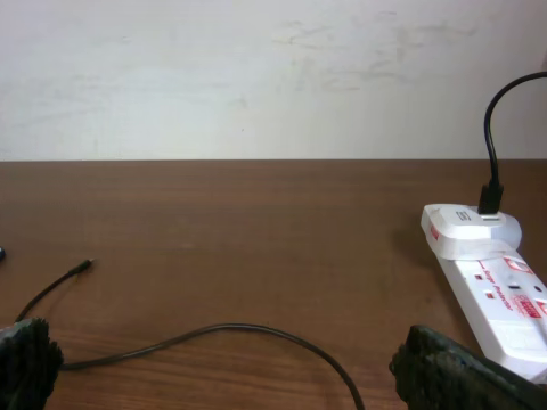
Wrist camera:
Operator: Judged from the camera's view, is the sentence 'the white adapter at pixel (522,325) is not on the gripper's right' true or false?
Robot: False
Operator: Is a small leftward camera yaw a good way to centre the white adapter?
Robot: No
